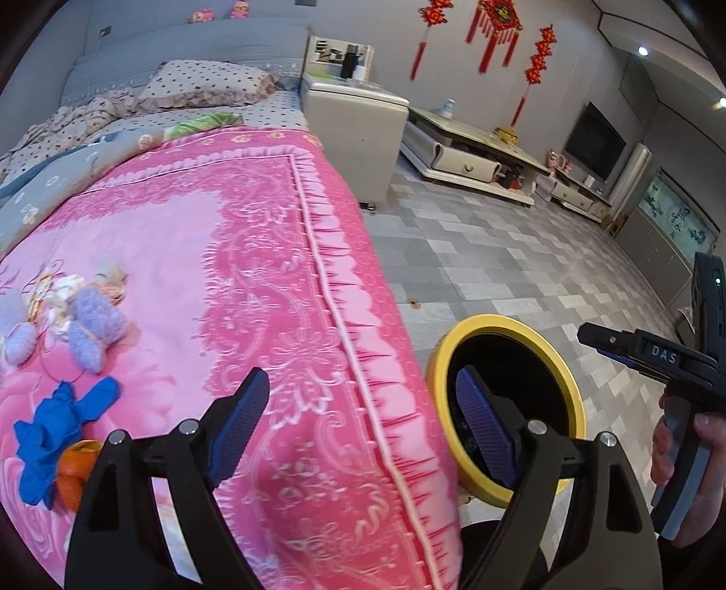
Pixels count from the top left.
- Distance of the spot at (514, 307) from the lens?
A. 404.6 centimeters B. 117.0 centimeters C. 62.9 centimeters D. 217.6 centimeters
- B. 117.0 centimeters
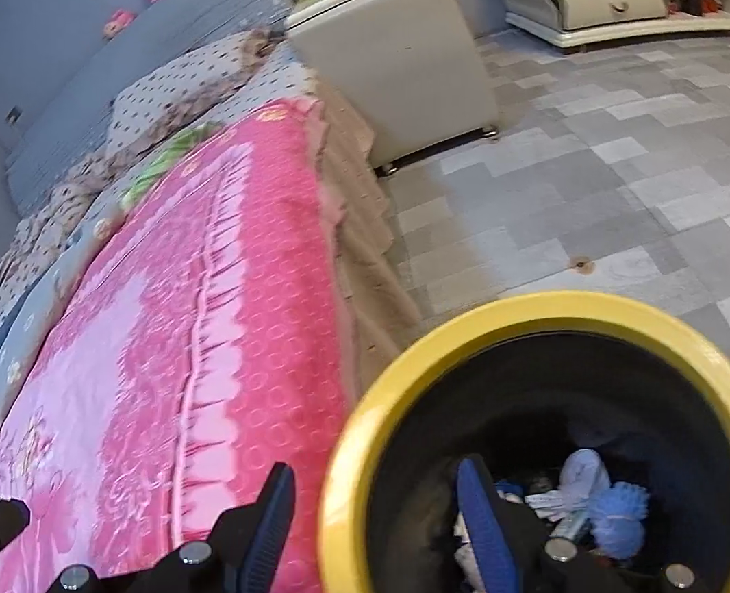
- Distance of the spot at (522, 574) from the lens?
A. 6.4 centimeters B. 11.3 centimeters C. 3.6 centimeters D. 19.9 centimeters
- A. 6.4 centimeters
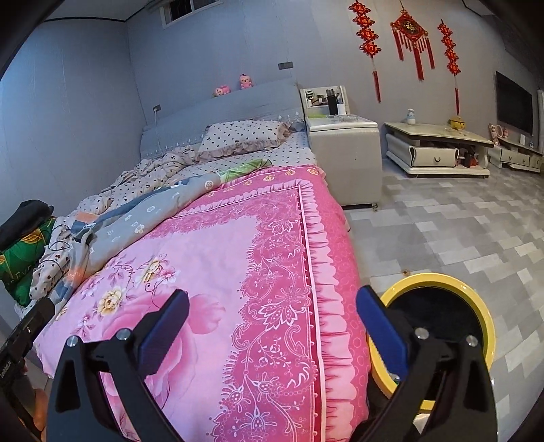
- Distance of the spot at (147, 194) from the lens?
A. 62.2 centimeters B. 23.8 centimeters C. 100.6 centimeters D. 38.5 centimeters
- C. 100.6 centimeters
